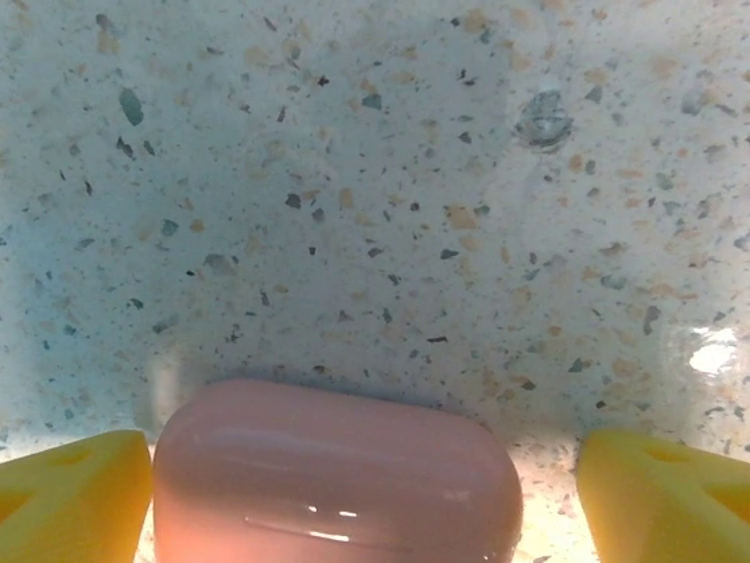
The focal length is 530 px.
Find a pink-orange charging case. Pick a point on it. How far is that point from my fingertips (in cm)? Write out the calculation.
Where the fingertips would meet: pixel (363, 457), depth ≈ 9.3 cm
Pink-orange charging case: pixel (283, 481), depth ≈ 7.7 cm
Ahead = object depth - fingertip depth = 7.7 - 9.3 = -1.6 cm
Right of the fingertips ≈ -1.2 cm
Down from the fingertips ≈ -0.2 cm
Distance = √(ahead² + right² + down²) = √((-1.6)² + (-1.2)² + (-0.2)²) = 2.0 cm
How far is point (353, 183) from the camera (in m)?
0.083
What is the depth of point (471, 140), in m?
0.080
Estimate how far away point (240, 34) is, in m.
0.078
